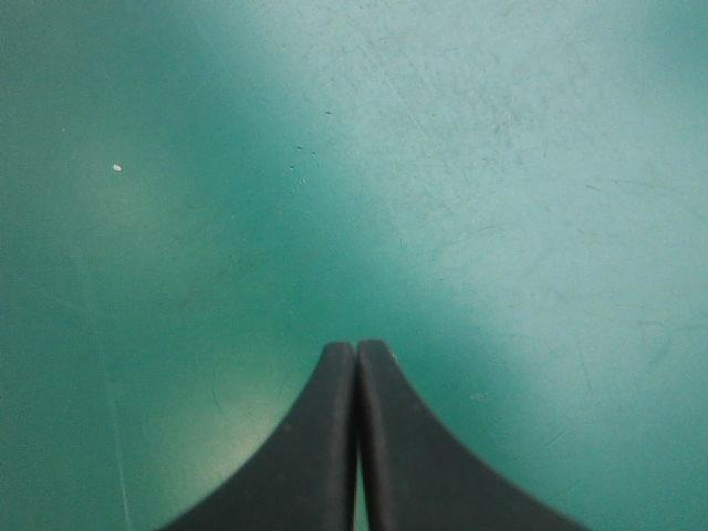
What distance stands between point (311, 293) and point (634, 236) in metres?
0.18

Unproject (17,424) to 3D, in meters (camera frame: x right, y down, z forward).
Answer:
(-0.216, 0.121, 0.360)

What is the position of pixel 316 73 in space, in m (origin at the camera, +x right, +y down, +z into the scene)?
(-0.021, -0.107, 0.357)

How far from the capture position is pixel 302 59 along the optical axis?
0.36 metres

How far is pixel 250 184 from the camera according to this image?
35.4cm

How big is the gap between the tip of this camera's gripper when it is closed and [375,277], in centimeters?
20.8

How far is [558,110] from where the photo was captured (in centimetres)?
32.2

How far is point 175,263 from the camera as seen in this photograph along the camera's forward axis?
356 millimetres

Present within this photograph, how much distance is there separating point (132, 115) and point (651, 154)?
0.33 m

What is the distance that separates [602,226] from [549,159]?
0.05 m

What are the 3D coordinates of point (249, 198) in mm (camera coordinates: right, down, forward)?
(-65, -26, 353)

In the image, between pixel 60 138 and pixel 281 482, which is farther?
pixel 60 138

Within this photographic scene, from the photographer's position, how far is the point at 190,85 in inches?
14.77

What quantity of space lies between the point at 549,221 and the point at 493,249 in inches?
1.35

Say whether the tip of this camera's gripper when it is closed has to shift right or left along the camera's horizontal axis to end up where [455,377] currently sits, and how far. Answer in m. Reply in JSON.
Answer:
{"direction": "right", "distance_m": 0.058}

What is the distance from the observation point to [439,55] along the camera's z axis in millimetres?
342

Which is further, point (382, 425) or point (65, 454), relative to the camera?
point (65, 454)

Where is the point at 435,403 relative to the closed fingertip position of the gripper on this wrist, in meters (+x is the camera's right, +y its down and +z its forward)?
(0.047, 0.062, 0.189)

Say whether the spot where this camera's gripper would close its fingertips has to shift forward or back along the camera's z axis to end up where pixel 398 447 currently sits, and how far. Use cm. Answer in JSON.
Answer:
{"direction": "back", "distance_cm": 4.4}

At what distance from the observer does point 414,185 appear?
33.2 centimetres

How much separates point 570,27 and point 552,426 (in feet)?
0.76

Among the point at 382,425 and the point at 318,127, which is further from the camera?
the point at 318,127

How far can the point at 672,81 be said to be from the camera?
0.31 m

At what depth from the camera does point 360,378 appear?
9.8 cm

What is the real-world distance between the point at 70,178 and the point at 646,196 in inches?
14.40
